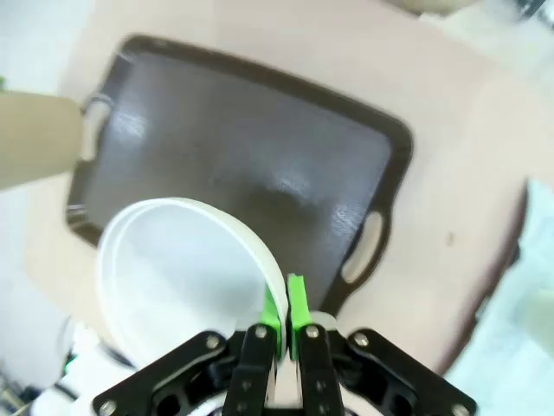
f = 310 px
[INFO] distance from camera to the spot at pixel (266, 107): 34.9 centimetres
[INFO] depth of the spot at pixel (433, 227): 34.2 centimetres
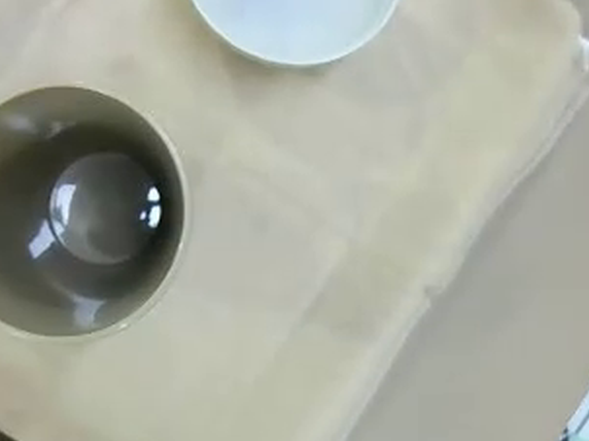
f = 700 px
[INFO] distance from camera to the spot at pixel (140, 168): 38.5 centimetres
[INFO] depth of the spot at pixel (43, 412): 37.6 centimetres
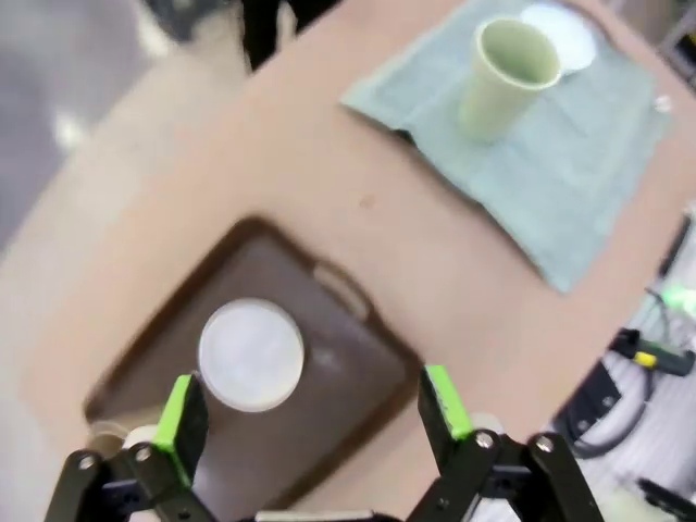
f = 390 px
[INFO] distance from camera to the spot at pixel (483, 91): 34.2 centimetres
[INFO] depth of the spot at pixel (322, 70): 48.6 centimetres
